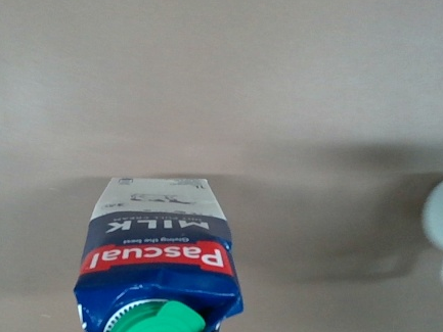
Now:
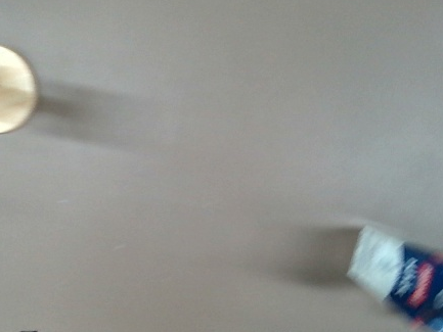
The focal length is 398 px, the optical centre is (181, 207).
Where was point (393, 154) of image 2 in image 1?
[335, 52]
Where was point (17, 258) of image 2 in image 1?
out of view
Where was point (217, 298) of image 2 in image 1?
hidden
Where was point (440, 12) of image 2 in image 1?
out of view
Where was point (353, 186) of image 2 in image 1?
[284, 114]
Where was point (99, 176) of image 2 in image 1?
out of view
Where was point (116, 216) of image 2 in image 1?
out of view
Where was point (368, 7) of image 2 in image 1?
out of view
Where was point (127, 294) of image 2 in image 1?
out of view
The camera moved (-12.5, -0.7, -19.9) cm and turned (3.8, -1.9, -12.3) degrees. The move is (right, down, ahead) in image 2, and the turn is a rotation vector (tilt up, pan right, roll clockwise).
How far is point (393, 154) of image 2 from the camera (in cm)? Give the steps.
In image 1: (335, 52)
Lens distortion: small
Without the rotation = (335, 52) rotated by (-3.8, 1.9, 12.3) degrees = (374, 117)
Shift in y = 117 - 154 = -37 px
Pixels from centre = 117 - 207 = -90 px
Depth = (focal length * move down - pixels from centre * move ahead) / shift = (398 * (-0.7) - (-90) * (-19.9)) / (-37) = (-278.6 - 1791) / (-37) = -2069.6 / (-37) = 55.9 cm
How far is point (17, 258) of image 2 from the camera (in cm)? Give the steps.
In image 1: out of view, so can't triangulate
Depth: about 59.8 cm
